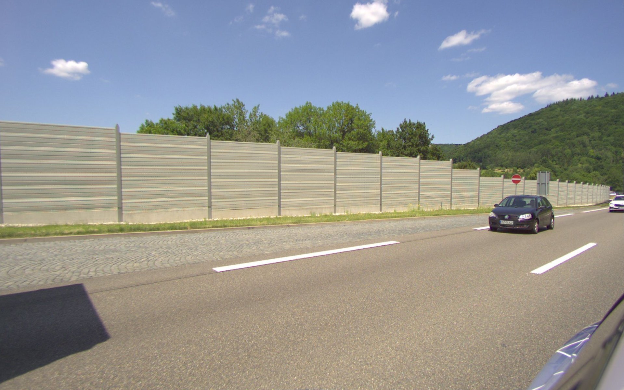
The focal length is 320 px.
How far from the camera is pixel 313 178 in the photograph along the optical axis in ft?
64.9

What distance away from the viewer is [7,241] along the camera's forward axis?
8.91 meters

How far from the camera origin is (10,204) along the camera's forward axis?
12659 mm

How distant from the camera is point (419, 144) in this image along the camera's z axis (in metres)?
60.6

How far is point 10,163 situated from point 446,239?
54.0 ft

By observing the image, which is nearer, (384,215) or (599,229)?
(599,229)

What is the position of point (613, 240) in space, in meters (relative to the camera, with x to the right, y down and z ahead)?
(9.64, 1.50, 10.17)

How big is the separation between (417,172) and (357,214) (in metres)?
8.13

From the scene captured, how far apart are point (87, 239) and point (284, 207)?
10.6 meters

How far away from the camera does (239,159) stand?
1735 centimetres

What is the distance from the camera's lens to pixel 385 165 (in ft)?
75.0

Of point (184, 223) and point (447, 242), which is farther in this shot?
point (184, 223)

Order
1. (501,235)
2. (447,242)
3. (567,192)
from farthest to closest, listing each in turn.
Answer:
(567,192), (501,235), (447,242)

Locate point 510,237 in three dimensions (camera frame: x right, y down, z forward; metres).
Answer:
(6.87, 1.50, 10.96)

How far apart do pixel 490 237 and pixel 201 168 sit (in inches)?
514

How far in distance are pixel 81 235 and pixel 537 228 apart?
625 inches

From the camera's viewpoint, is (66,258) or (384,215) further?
(384,215)

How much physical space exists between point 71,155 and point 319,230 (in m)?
10.9

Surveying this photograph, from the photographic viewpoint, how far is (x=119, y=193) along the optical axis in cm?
1453

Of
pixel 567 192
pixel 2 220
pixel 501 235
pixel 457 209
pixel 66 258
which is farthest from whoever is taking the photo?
pixel 567 192

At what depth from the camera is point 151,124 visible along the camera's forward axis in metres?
41.8

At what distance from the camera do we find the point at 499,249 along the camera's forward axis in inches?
335

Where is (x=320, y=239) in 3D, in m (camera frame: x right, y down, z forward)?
(0.40, 1.47, 10.17)
